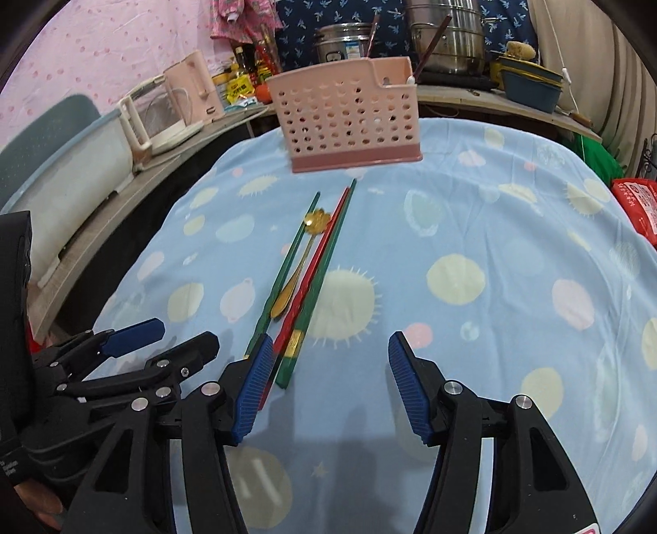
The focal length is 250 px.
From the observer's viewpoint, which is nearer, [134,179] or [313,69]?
[313,69]

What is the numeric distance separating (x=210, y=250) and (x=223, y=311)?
9.1 cm

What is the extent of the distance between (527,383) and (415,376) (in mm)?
98

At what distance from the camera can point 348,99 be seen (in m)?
0.251

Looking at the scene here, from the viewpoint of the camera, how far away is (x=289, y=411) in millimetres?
138

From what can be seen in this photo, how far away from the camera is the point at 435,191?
0.802ft

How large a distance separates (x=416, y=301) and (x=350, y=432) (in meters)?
0.098

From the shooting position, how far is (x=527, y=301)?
0.476 ft

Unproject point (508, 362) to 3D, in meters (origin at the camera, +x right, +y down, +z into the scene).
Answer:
(0.112, 0.054, 0.124)

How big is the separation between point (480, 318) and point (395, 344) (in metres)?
0.080

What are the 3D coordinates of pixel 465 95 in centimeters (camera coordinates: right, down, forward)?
(36.6, -49.1, 49.0)

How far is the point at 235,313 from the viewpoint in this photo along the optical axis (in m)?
0.198

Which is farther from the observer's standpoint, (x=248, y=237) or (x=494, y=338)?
(x=248, y=237)

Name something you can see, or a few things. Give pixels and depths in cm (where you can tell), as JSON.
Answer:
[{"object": "spoon", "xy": [294, 275], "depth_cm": 21.0}, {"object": "pink kettle", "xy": [197, 90], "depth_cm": 50.6}, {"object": "red bag", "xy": [640, 205]}]

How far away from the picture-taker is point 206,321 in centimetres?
19.8

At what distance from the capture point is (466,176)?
9.78 inches

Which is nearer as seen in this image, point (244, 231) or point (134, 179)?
point (244, 231)

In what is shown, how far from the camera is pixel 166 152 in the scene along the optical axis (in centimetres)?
49.5
